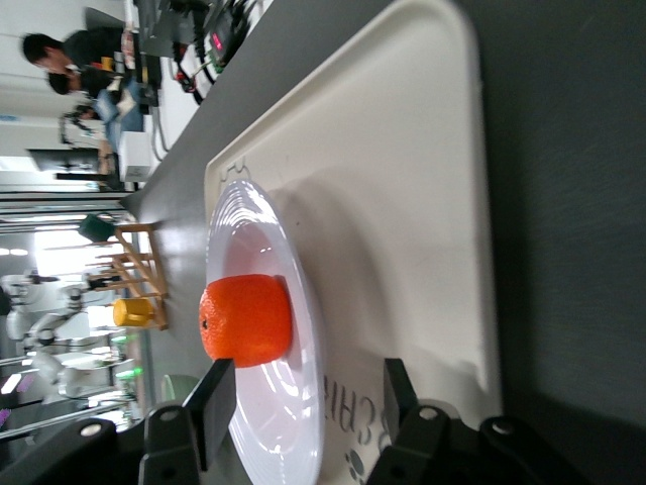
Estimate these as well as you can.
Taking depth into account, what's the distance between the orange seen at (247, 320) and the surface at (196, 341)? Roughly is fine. The distance is about 38 cm.
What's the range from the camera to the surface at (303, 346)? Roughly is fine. It's about 20 cm away.
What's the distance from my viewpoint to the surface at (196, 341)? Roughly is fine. It's 60 cm away.
